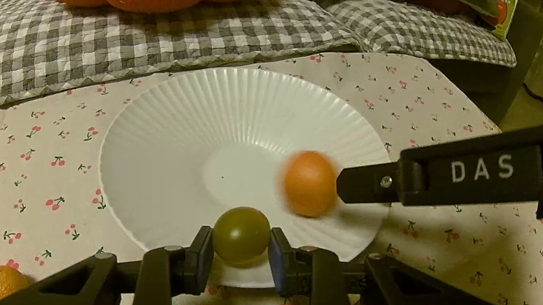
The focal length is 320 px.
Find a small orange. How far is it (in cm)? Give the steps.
Pixel: (310, 174)
Edge pixels: (309, 151), (309, 217)
Apparent size = 217 - 151 = 66 px
Physical size ≈ 4.2 cm
Depth = focal length × physical size / apparent size = 320 × 4.2 / 66 = 20.4 cm
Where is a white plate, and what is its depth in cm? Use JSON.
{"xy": [202, 146], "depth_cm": 25.9}
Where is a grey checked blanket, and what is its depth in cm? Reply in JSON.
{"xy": [25, 46], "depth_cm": 29.8}
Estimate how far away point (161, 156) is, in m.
0.234
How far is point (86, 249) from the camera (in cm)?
19.4
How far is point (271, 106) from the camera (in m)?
0.284
